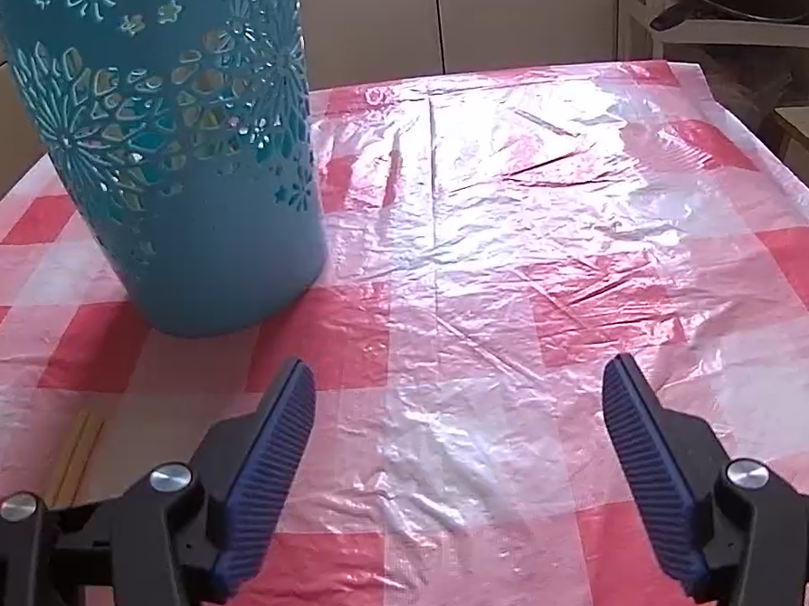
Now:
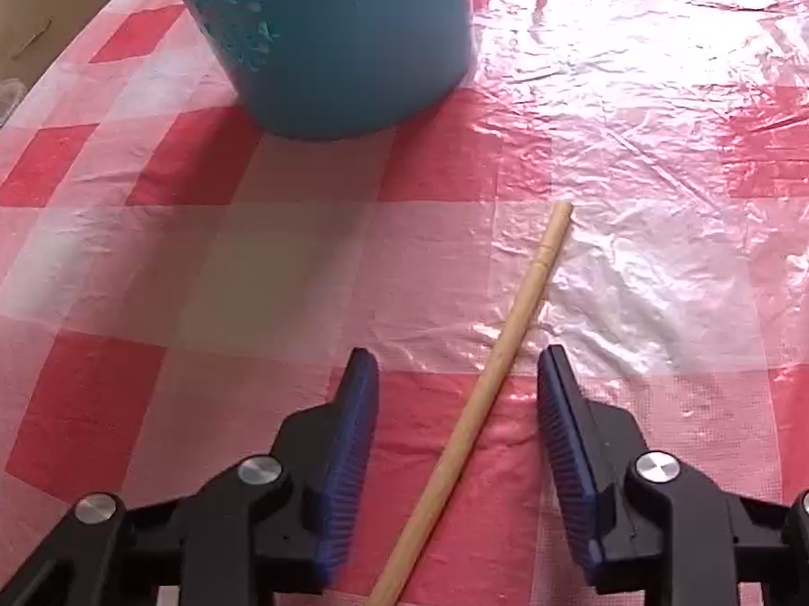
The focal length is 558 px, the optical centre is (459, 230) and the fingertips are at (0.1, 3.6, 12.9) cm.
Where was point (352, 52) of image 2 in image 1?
[216, 266]
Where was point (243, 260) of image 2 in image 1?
[138, 442]
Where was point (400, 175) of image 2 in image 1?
[262, 369]
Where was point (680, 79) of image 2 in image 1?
[507, 262]
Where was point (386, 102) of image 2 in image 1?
[249, 305]
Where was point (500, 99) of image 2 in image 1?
[348, 297]
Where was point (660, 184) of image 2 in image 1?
[481, 363]
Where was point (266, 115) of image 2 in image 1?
[151, 314]
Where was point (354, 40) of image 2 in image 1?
[217, 255]
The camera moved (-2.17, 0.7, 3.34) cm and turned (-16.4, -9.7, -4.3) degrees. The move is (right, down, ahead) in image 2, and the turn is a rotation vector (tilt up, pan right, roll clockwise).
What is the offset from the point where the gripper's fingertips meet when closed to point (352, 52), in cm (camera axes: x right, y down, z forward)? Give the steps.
Same point in image 1: (216, 266)
Lens distortion: too large to triangulate
Estimated depth ≈ 16.8 cm
Right of the camera ≈ -3.4 cm
Down from the camera ≈ -5.6 cm
Offset = (right, down, depth) - fingertips = (-3.4, -5.6, 16.8) - (0.1, 3.6, 12.9) = (-3.5, -9.2, 3.9) cm
Would the fingertips close on that exact spot? no
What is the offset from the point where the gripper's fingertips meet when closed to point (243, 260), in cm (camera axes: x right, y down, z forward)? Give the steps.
Same point in image 1: (138, 442)
Lens distortion: too large to triangulate
Estimated depth ≈ 16.7 cm
Right of the camera ≈ -6.8 cm
Down from the camera ≈ 1.0 cm
Offset = (right, down, depth) - fingertips = (-6.8, 1.0, 16.7) - (0.1, 3.6, 12.9) = (-6.9, -2.6, 3.8) cm
Would the fingertips close on that exact spot? no
